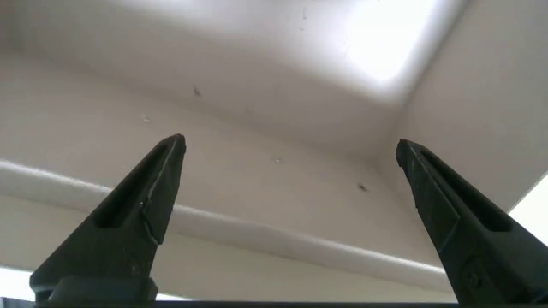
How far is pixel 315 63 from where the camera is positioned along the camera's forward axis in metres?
0.240

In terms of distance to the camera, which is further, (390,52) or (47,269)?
(390,52)

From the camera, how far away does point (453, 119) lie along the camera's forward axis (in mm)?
203

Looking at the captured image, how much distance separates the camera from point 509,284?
6.7cm

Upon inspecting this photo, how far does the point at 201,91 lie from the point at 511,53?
0.225 meters

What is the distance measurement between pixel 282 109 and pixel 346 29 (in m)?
0.085

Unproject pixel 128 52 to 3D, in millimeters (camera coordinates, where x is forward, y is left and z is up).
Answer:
(228, 118, 83)

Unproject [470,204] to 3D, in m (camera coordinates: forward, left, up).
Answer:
(0.085, -0.061, -0.016)

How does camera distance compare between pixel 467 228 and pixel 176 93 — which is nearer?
pixel 467 228

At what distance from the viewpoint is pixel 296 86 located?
0.818ft

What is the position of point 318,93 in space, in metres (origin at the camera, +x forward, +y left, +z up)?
(0.253, -0.041, 0.054)

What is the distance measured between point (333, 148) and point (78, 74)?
23.5 centimetres

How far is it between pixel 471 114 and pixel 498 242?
149 millimetres

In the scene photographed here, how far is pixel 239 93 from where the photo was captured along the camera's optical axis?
0.249 m

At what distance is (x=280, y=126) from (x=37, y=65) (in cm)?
20.4

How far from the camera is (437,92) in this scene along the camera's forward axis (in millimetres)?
224

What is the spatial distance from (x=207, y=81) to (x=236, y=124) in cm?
4.5

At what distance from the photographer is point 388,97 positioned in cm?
25.8

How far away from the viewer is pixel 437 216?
0.306 feet

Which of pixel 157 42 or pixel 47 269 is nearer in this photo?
pixel 47 269

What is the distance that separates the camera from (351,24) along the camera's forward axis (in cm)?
22.6
